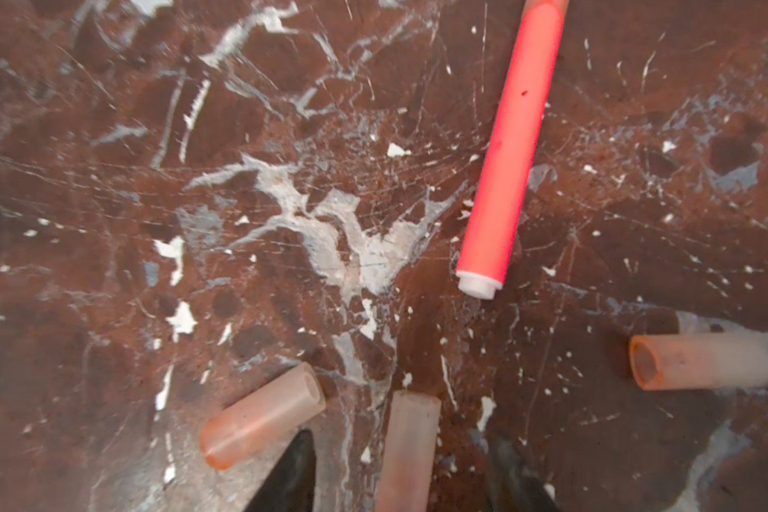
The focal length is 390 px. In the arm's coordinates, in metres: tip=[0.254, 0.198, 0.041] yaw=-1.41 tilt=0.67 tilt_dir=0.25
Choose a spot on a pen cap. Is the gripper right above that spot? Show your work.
Pen cap: pixel (406, 469)
Spot straight below the gripper: (398, 413)
Error right in the picture ≈ 0.003 m
Error up in the picture ≈ -0.016 m
Picture right, in the arm's axes = (cos(yaw), sin(yaw)) = (cos(-1.41), sin(-1.41)) = (0.160, -0.987)
Picture up, in the arm's axes = (-sin(yaw), cos(yaw)) = (0.987, 0.160)
Move = error right × picture right + error up × picture up = 0.003 × (0.160, -0.987) + (-0.016) × (0.987, 0.160) = (-0.015, -0.006) m
Target = tip + move = (0.254, 0.198) + (-0.015, -0.006) = (0.239, 0.192) m
Length of the move = √((-0.015)² + (-0.006)²) = 0.016 m
Lined up (within 0.02 m)? 0.016 < 0.02, so yes
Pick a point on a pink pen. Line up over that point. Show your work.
Pink pen: pixel (514, 120)
Spot straight below the gripper: (398, 413)
Error right in the picture ≈ 0.041 m
Error up in the picture ≈ 0.090 m
Picture right, in the arm's axes = (cos(yaw), sin(yaw)) = (cos(-1.41), sin(-1.41)) = (0.160, -0.987)
Picture up, in the arm's axes = (-sin(yaw), cos(yaw)) = (0.987, 0.160)
Move = error right × picture right + error up × picture up = 0.041 × (0.160, -0.987) + 0.090 × (0.987, 0.160) = (0.095, -0.026) m
Target = tip + move = (0.254, 0.198) + (0.095, -0.026) = (0.349, 0.172) m
Length of the move = √(0.095² + (-0.026)²) = 0.098 m
Lined up before moving (within 0.02 m)? 0.098 ≥ 0.02, so no
